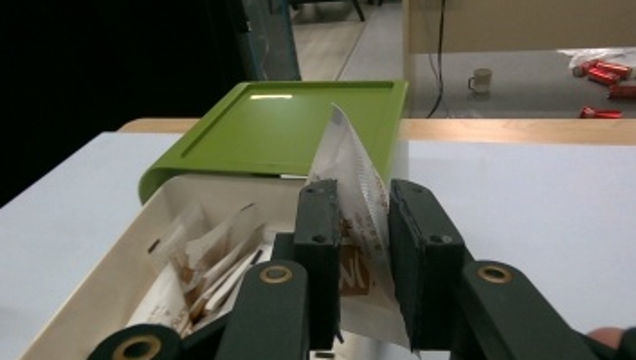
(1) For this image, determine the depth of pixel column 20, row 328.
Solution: Maybe 31.5 cm.
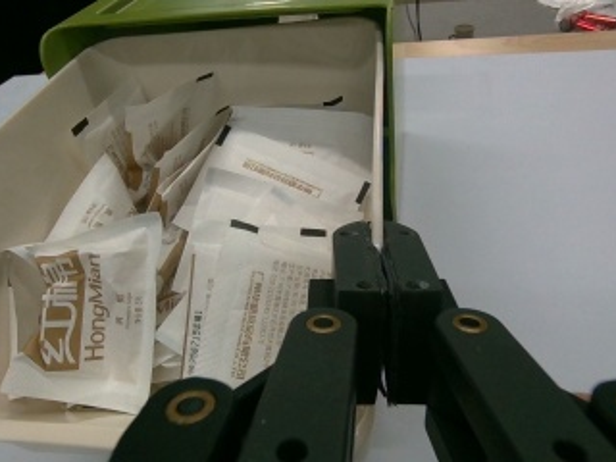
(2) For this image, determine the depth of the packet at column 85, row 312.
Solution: Maybe 14.9 cm.
